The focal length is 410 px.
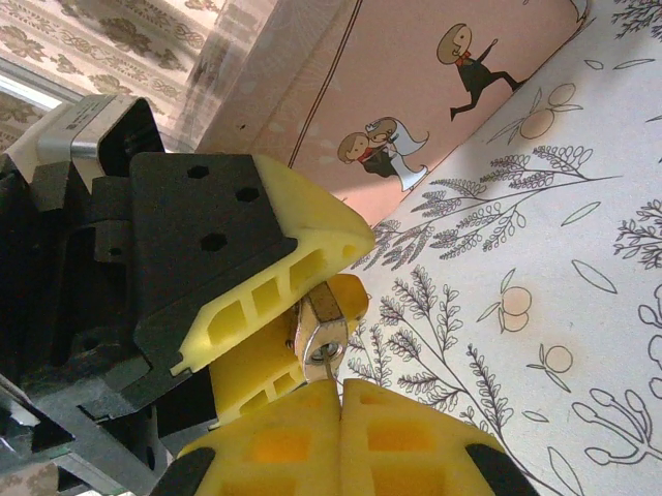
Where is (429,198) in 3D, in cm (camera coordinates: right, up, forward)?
(3.9, 2.0, 16.5)

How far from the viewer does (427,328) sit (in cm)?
14.2

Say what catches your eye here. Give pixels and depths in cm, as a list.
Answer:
- key [328, 365]: 11.4 cm
- cloth [579, 311]: 10.3 cm
- padlock [318, 331]: 10.4 cm
- box [434, 115]: 14.9 cm

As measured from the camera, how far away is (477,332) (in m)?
0.125

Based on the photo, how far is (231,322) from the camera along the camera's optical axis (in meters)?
0.095

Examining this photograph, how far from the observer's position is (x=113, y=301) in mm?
87

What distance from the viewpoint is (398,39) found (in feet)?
0.414

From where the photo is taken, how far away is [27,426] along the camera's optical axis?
0.085 metres

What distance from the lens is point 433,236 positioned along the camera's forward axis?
0.156m

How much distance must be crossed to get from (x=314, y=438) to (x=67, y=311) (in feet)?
0.190

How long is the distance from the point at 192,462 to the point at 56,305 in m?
0.046

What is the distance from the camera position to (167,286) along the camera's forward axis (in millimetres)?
80

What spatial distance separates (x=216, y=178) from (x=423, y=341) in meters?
0.088

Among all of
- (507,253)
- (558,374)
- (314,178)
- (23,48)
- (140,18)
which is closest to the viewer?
(558,374)

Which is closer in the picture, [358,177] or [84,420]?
[84,420]

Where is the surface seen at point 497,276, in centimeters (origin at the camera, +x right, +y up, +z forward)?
(5.1, -0.9, 12.6)

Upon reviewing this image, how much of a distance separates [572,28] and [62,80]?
0.826m

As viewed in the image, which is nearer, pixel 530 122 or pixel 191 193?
pixel 191 193
